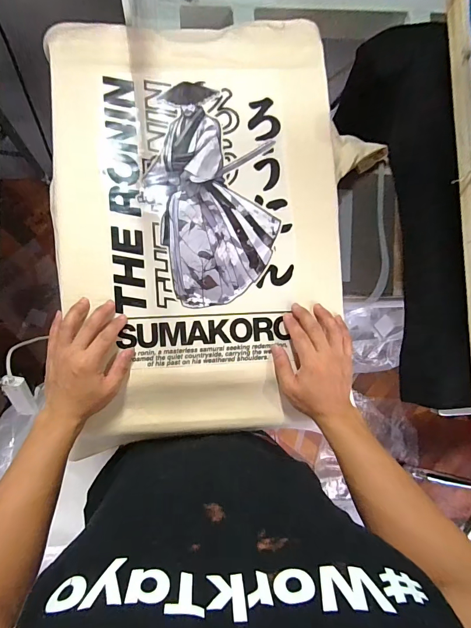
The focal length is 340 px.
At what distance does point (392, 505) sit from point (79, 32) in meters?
0.769

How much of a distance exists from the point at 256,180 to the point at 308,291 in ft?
0.589

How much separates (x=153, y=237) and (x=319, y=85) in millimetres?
341

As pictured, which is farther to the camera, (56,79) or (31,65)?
(31,65)

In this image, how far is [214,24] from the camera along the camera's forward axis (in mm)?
715

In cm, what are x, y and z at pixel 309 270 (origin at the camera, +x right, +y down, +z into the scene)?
(10.4, -5.9, 52.5)

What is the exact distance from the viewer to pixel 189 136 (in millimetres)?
529

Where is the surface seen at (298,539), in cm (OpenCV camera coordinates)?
(4.6, 16.9, 24.3)

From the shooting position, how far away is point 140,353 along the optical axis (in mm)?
466

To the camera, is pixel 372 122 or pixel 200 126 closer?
pixel 200 126

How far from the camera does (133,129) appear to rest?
516mm

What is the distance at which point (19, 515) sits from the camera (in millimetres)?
317

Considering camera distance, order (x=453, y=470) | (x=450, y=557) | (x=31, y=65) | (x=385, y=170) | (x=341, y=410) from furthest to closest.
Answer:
1. (x=453, y=470)
2. (x=31, y=65)
3. (x=385, y=170)
4. (x=341, y=410)
5. (x=450, y=557)

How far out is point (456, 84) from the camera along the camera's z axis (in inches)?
20.28

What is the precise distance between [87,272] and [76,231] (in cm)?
6.0

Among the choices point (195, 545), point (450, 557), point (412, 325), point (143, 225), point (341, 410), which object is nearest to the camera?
point (195, 545)

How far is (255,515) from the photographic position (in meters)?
0.275

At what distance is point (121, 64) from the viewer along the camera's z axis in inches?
21.05

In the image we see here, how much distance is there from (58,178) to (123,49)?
220mm

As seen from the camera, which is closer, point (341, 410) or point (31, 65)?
point (341, 410)

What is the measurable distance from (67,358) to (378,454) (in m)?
0.398

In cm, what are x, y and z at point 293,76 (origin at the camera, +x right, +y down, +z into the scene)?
(8.1, -34.3, 56.3)

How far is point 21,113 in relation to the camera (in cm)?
90.4
